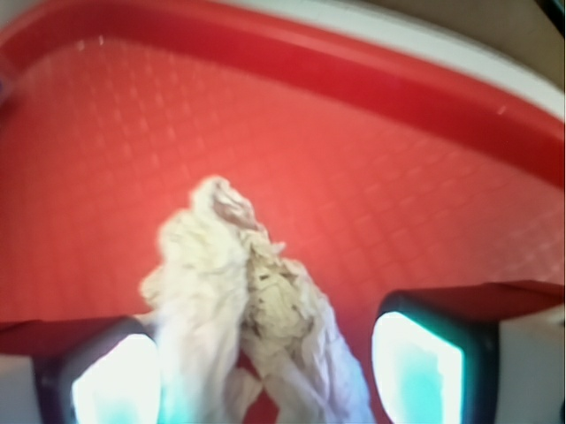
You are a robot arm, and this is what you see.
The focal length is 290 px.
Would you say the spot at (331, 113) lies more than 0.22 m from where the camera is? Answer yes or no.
no
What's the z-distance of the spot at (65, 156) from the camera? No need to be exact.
0.10 m
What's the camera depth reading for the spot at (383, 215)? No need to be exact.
0.10 m
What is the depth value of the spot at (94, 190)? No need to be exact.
0.10 m
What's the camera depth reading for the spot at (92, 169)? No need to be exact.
0.10 m
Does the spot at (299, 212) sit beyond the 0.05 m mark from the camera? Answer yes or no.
yes
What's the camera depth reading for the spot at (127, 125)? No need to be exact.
0.11 m
